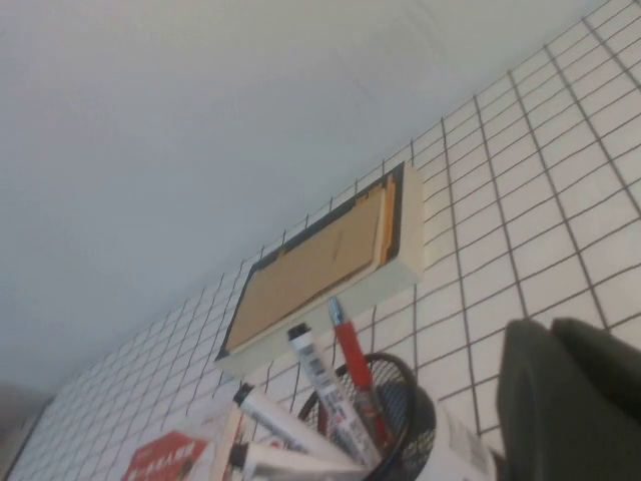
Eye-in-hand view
How much distance lies between the point at 169,81 and the point at 354,304, point to point? Answer in metres. Round it. approximately 0.40 meters
does the point at 107,378 sit further than 0.56 meters away from the lens
Yes or no? yes
At what distance from the camera does the point at 444,82 appear? Answer in metres. Round it. approximately 0.74 meters
Which one is less deep in the scene, the point at 169,81 or the point at 115,416? the point at 169,81
Judge whether the point at 403,354 lies more than 0.3 meters away from the camera. Yes or no? yes
the camera and the point at 354,304 less than 0.4 meters apart? Yes or no? no
How far does the camera sit from the point at 539,298? Answer in metres. Round it. approximately 0.43 meters
Between the point at 539,298 and the point at 107,378, what's the distance? Answer in metres. Round it. approximately 0.85 meters
